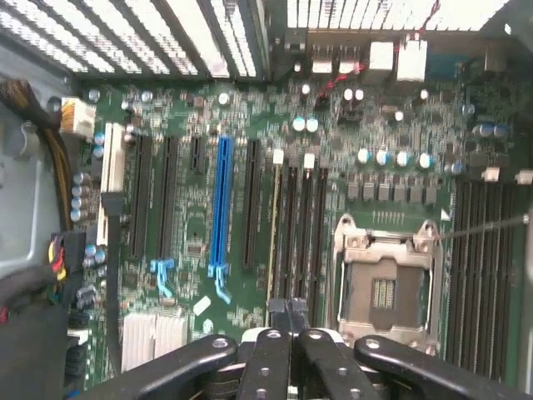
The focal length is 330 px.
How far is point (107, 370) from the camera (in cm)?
24.3
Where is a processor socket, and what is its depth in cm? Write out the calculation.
Position in the image: (391, 281)
Endpoints: (342, 279), (441, 286)
Span in the image = sqrt((441 - 342)^2 + (286 - 279)^2) = 99 px
Real span ≈ 6.7 cm
Depth = focal length * real span / span in the image = 330 * 6.7 / 99 = 22.3 cm
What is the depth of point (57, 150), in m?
0.226
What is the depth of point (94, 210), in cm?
24.5
